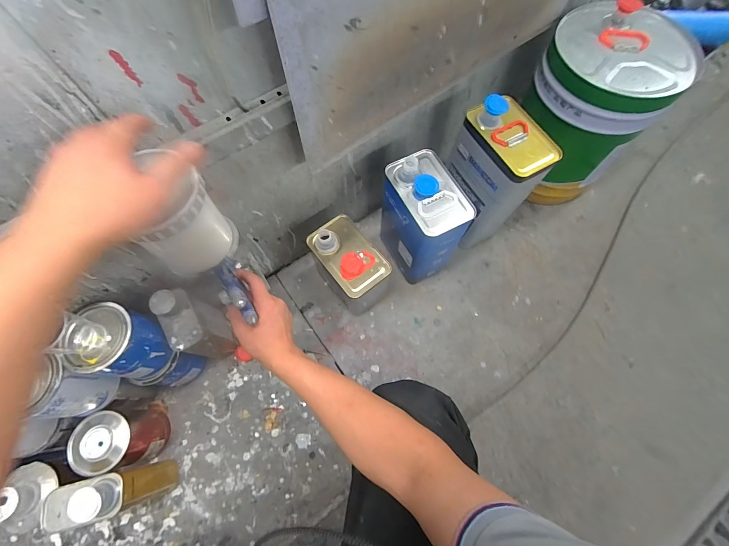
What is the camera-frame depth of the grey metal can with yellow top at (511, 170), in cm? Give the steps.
Opposite edges: (554, 142), (459, 248)
Real size across the view: about 30.1 cm
Size in pixels = sqrt((554 - 459)^2 + (248 - 142)^2) = 142 px
Focal length: about 330 px
Depth = focal length * real size / size in pixels = 330 * 30.1 / 142 = 70.0 cm
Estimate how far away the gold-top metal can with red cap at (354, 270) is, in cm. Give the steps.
Opposite edges: (320, 227), (380, 300)
Real size across the view: about 20.9 cm
Size in pixels = sqrt((380 - 320)^2 + (300 - 227)^2) = 94 px
Depth = focal length * real size / size in pixels = 330 * 20.9 / 94 = 73.4 cm
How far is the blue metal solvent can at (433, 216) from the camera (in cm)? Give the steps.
Opposite edges: (387, 165), (446, 264)
Real size across the view: about 24.7 cm
Size in pixels = sqrt((446 - 387)^2 + (264 - 165)^2) = 115 px
Depth = focal length * real size / size in pixels = 330 * 24.7 / 115 = 70.9 cm
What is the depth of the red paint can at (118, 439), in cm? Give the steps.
Opposite edges: (66, 455), (170, 421)
Real size across the view: about 21.0 cm
Size in pixels = sqrt((170 - 66)^2 + (455 - 421)^2) = 109 px
Depth = focal length * real size / size in pixels = 330 * 21.0 / 109 = 63.6 cm
